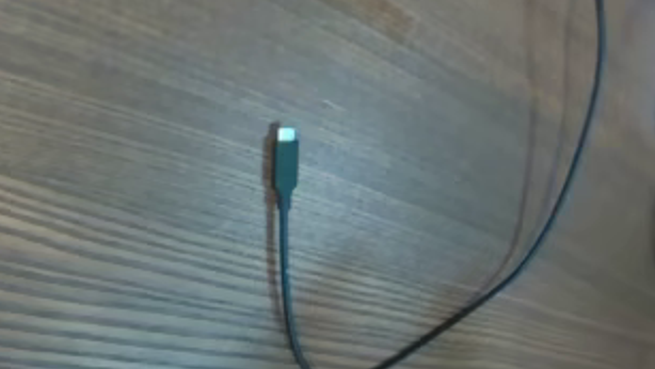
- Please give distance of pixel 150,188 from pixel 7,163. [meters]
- Roughly 0.064 meters.
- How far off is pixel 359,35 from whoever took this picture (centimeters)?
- I'd say 35.0 centimeters.
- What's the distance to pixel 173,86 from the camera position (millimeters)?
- 292 millimeters or so.
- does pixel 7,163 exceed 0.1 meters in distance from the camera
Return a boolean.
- true
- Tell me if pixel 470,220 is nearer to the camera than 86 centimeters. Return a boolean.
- true
